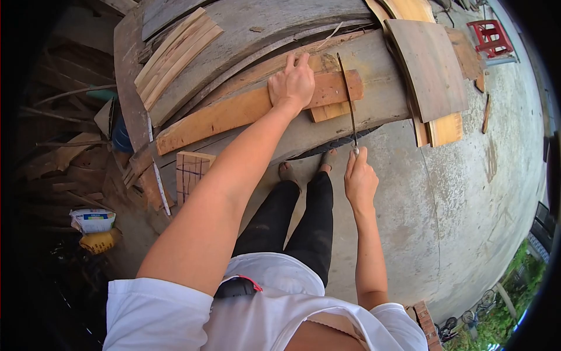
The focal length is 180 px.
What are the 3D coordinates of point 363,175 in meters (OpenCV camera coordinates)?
(0.158, -0.004, 0.343)

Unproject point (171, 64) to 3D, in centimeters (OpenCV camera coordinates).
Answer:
(-32.1, -31.7, 35.5)

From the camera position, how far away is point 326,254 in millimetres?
537

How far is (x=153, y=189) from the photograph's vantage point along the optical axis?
516mm

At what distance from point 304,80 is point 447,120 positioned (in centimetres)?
44.6

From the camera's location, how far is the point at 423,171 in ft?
3.445

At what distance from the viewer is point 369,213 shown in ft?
1.123

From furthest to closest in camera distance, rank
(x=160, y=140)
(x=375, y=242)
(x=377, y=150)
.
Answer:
1. (x=377, y=150)
2. (x=160, y=140)
3. (x=375, y=242)

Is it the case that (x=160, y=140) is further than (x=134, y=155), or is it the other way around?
(x=134, y=155)

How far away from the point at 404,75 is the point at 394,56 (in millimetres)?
60

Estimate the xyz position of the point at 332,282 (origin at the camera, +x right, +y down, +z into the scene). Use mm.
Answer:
(472, 1061, 1540)

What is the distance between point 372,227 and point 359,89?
0.961 ft

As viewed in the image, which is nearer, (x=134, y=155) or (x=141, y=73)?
(x=141, y=73)

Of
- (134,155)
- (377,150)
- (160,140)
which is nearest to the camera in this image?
(160,140)

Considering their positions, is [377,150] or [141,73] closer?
[141,73]

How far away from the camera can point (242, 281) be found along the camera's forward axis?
0.187m

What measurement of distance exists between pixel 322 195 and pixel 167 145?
61.4 centimetres

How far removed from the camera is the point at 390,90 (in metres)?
0.382

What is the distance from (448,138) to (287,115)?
19.59 inches

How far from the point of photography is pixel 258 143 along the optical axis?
0.747 feet

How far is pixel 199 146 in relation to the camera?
44.1 centimetres

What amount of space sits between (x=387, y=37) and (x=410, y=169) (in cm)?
101.9

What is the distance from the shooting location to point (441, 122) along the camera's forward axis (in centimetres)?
35.5
